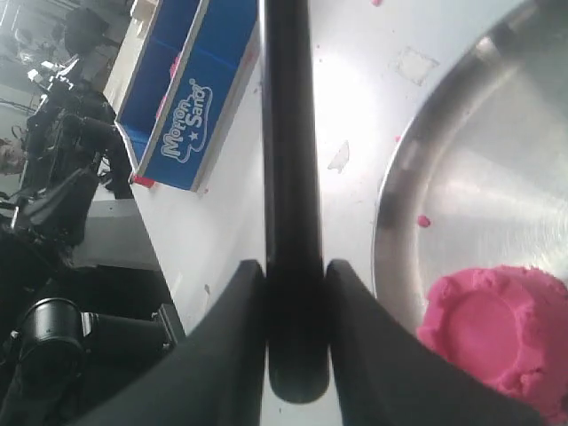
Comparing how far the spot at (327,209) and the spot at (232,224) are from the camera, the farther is the spot at (232,224).
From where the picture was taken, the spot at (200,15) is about 63.4 centimeters away.
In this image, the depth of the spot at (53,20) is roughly 378.4 centimeters.
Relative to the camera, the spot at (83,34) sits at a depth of 378.7 centimeters.
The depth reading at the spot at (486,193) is 26.3 centimeters.
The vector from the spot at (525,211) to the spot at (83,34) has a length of 422.4 centimeters.
